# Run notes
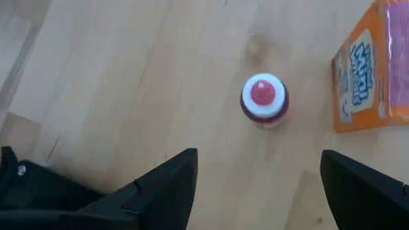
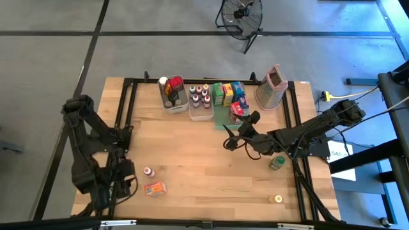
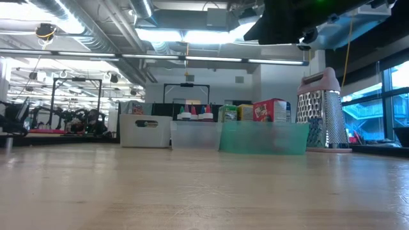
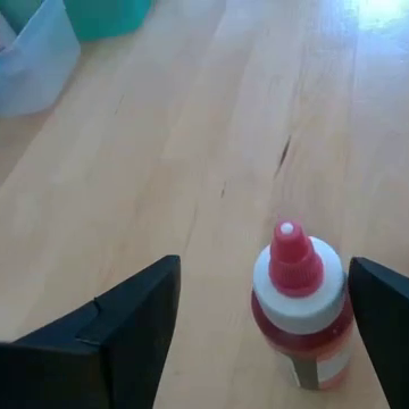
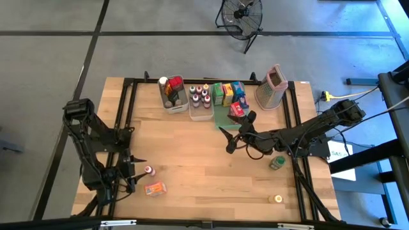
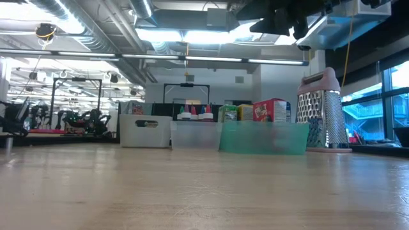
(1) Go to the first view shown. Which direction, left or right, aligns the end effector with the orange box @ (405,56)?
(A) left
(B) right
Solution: (B)
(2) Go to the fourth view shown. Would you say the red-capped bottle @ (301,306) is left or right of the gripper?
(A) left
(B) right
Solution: (B)
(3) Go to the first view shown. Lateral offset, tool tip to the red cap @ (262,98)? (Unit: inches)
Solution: 0.3 inches right.
